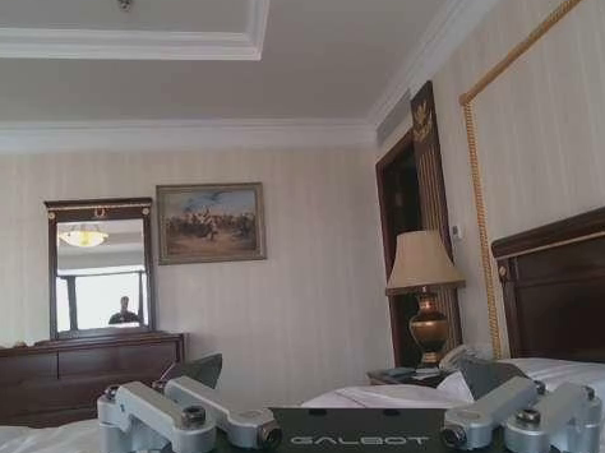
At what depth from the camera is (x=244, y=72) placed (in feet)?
10.544

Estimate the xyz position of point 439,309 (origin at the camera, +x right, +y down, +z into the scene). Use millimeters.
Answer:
(752, 455, 2693)

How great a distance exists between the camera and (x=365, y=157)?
4.103m

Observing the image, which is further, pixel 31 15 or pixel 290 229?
pixel 290 229

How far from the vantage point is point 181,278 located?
3.672 meters

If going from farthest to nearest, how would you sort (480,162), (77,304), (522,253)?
(77,304) > (480,162) > (522,253)

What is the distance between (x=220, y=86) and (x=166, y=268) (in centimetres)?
134.9

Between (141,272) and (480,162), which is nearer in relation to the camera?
(480,162)

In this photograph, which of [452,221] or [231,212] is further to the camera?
[231,212]

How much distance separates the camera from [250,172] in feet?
12.851

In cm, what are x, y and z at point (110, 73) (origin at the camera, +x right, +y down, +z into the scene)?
(-115.4, -92.1, 308.1)

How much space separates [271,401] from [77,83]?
8.138 ft

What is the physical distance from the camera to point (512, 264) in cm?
212.5

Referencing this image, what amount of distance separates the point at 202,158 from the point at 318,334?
160.7 cm

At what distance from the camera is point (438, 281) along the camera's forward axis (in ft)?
8.104

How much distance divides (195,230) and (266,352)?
1047mm

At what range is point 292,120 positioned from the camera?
13.166 feet

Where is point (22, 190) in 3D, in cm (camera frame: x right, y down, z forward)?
(-198.9, -25.2, 361.4)

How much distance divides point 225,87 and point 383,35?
43.25 inches

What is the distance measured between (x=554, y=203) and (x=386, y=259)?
2029 millimetres

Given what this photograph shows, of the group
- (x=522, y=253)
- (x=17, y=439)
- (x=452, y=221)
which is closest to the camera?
(x=17, y=439)

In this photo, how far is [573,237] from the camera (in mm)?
1735

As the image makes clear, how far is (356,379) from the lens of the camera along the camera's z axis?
3716 millimetres
